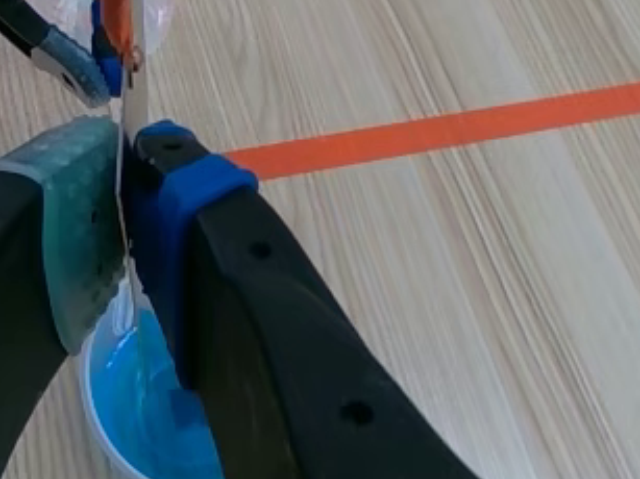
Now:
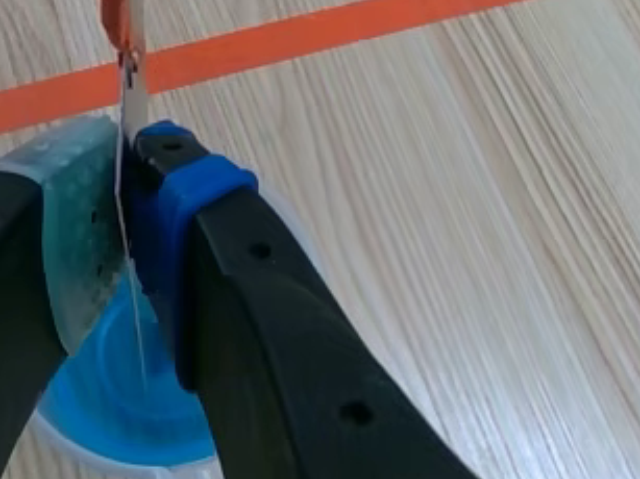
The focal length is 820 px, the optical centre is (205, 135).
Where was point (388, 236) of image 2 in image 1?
[376, 328]
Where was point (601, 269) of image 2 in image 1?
[545, 368]
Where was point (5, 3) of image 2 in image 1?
[70, 107]
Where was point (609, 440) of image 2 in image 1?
out of view
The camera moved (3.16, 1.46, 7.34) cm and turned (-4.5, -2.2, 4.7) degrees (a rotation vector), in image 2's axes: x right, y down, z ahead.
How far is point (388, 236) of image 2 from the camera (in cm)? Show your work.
In image 1: (376, 328)
Lens distortion: small
With the camera's turn undone = (376, 328) rotated by (4.5, 2.2, -4.7) degrees = (419, 247)
Parallax in x = 419 − 388 = 31 px
Pixels from centre = 419 − 205 = 214 px
Depth = (focal length × move right − pixels from centre × move ahead) ÷ parallax = (820 × 3.16 − 214 × 7.34) ÷ 31 = (2591.2 − 1570.76) ÷ 31 = 1020.44 ÷ 31 = 32.9 cm
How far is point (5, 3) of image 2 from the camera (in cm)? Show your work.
In image 1: (70, 107)
Lens distortion: small
With the camera's turn undone = (70, 107) rotated by (4.5, 2.2, -4.7) degrees = (97, 53)
Parallax in x = 97 − 5 = 92 px
Pixels from centre = 97 − 205 = -108 px
Depth = (focal length × move right − pixels from centre × move ahead) ÷ parallax = (820 × 3.16 − (-108) × 7.34) ÷ 92 = (2591.2 − (-792.72)) ÷ 92 = 3383.92 ÷ 92 = 36.8 cm
